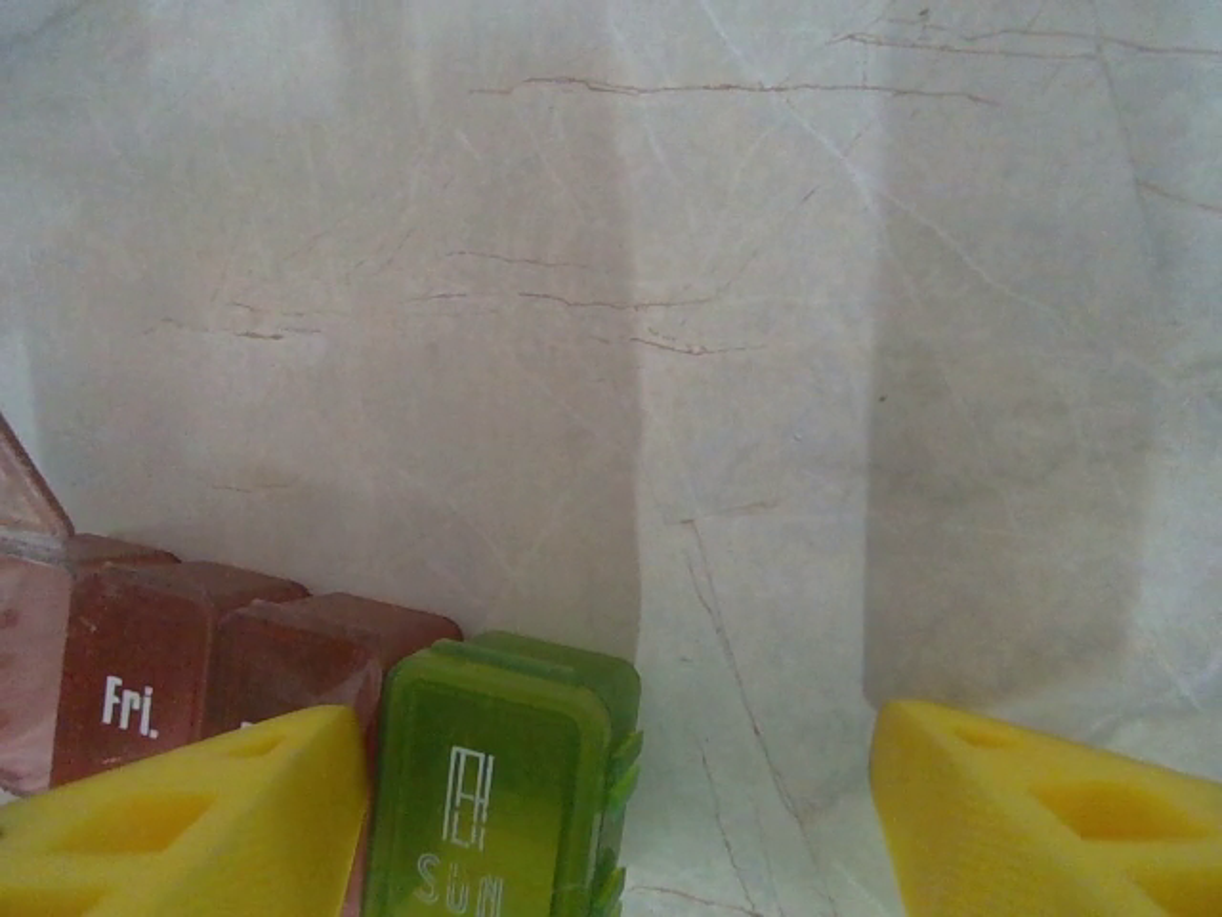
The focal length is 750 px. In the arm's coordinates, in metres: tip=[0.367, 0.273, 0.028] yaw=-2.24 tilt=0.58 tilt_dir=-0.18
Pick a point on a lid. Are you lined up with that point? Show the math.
Lid: pixel (31, 511)
Spot straight below the gripper: (614, 744)
Error right in the picture ≈ -0.086 m
Error up in the picture ≈ 0.030 m
Picture right, in the arm's axes = (cos(yaw), sin(yaw)) = (cos(-2.24), sin(-2.24)) = (-0.620, -0.784)
Picture up, in the arm's axes = (-sin(yaw), cos(yaw)) = (0.784, -0.620)
Move = error right × picture right + error up × picture up = -0.086 × (-0.620, -0.784) + 0.030 × (0.784, -0.620) = (0.077, 0.049) m
Goal = tip + move = (0.367, 0.273) + (0.077, 0.049) = (0.444, 0.322) m
Distance to move = √(0.077² + 0.049²) = 0.091 m
Lined up (within 0.02 m)? 0.091 ≥ 0.02, so no
